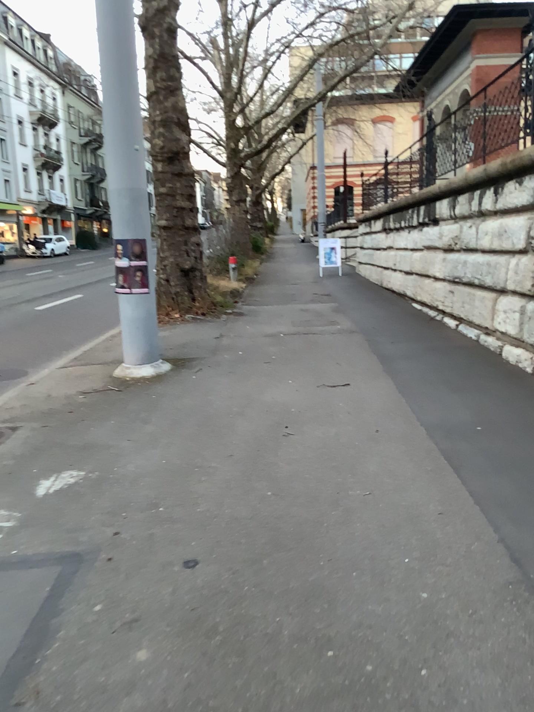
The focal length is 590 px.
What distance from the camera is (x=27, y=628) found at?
7.87 ft

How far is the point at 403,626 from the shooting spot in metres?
2.27

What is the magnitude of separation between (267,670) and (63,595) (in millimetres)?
1036

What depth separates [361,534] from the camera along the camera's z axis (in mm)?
2957

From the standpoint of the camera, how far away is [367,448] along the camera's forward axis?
403 cm

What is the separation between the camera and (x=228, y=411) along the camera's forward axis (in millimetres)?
4902

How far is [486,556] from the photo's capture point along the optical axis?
2.69m

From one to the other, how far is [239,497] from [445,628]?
1.47m

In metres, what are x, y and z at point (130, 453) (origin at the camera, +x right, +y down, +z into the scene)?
(-0.96, 0.75, 4.18)

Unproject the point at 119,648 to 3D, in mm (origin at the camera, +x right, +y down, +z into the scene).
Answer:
(-560, 1148, 2250)

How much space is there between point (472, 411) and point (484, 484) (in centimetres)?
126

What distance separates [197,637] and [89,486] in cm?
166

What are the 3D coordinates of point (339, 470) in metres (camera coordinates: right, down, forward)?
(0.47, 0.77, 3.72)

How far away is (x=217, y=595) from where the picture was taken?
2.53 m

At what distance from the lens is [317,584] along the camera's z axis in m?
2.56

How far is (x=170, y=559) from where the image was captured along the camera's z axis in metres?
2.84

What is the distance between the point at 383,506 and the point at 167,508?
1.22m
